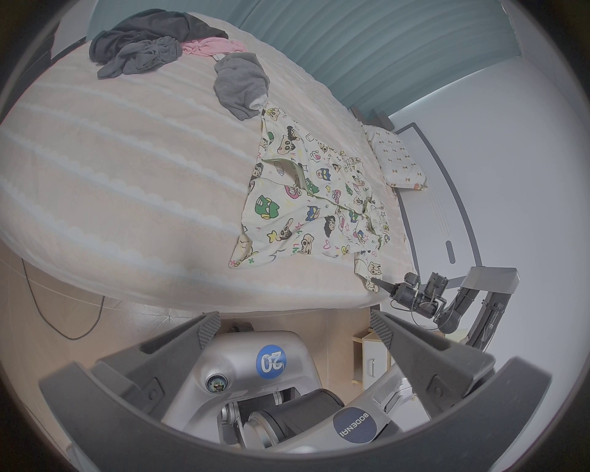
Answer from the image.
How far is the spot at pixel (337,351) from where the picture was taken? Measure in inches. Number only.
34.2
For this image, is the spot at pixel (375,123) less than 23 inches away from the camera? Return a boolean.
False
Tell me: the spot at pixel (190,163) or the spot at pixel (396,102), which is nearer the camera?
spot at pixel (190,163)
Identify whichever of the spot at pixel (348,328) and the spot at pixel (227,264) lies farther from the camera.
spot at pixel (348,328)
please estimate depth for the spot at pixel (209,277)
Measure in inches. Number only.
7.5
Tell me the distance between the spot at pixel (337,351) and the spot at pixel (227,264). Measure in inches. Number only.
40.9
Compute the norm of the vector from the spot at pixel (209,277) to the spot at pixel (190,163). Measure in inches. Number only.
6.8
